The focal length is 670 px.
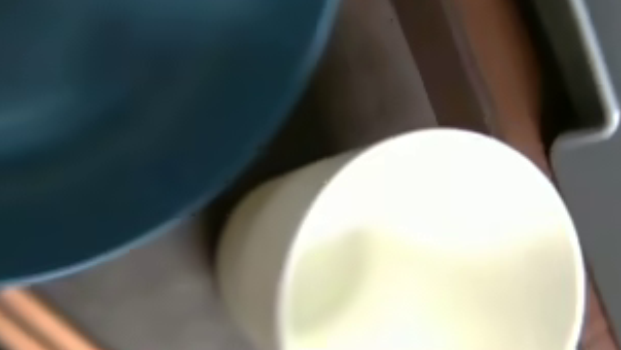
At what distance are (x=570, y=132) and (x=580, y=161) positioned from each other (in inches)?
0.44

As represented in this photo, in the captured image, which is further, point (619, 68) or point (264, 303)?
point (619, 68)

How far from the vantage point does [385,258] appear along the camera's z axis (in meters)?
0.211

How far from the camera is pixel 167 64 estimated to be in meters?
0.197

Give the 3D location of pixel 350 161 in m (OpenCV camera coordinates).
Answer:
(0.008, -0.003, 0.144)

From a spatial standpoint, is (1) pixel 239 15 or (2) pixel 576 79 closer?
(1) pixel 239 15

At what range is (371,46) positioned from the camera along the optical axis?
0.243 metres

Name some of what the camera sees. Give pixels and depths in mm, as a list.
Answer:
- pale green-white cup [424, 285]: 198 mm

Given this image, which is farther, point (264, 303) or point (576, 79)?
point (576, 79)

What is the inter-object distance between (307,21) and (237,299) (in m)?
0.079

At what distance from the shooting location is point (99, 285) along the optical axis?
20.2 centimetres

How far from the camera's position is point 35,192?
178 mm

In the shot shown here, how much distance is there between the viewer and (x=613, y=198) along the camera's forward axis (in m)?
0.257

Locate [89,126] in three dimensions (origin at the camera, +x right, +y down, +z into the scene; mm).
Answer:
(-66, -15, 192)

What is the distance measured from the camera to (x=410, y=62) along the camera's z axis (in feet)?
0.817

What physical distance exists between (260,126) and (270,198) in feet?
0.067

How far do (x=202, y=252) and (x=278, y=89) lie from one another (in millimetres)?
69

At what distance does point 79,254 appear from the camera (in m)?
0.153
